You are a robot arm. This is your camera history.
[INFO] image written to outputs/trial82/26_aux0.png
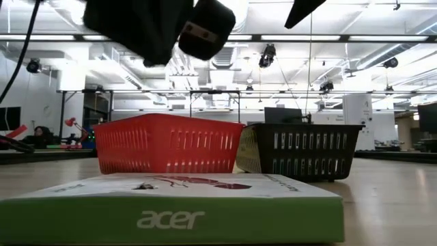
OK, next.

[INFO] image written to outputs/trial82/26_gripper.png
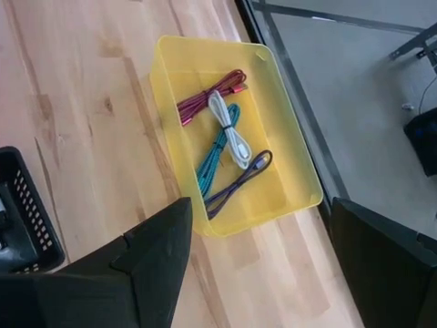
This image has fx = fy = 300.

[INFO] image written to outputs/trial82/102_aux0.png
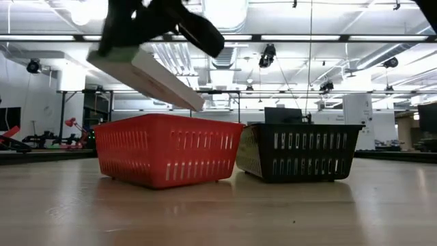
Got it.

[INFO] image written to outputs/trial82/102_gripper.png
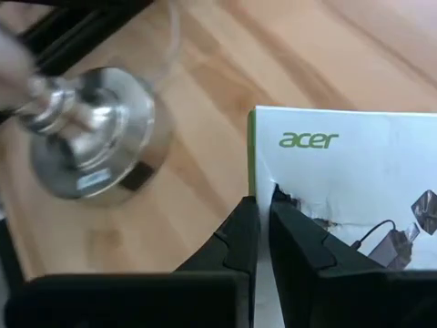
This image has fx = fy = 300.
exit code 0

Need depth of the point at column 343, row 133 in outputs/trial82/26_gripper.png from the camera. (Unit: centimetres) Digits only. 197.5
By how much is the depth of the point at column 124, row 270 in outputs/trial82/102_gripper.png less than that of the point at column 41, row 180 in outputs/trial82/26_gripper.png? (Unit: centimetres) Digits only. 6.8
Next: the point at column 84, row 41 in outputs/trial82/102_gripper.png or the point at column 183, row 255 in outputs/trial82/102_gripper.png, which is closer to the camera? point at column 183, row 255 in outputs/trial82/102_gripper.png
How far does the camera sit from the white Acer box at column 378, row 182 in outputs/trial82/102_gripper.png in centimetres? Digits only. 10.2
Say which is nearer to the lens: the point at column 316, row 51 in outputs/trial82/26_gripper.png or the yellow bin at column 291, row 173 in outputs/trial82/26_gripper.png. yellow bin at column 291, row 173 in outputs/trial82/26_gripper.png
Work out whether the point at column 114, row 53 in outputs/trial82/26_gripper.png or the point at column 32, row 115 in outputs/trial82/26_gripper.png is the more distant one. point at column 114, row 53 in outputs/trial82/26_gripper.png
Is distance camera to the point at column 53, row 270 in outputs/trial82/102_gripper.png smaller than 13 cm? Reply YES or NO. NO
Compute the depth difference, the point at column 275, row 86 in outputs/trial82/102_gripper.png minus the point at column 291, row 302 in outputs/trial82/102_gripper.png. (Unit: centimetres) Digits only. 18.3
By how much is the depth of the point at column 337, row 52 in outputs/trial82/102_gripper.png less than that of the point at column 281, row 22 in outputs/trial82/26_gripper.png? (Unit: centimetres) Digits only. 184.2
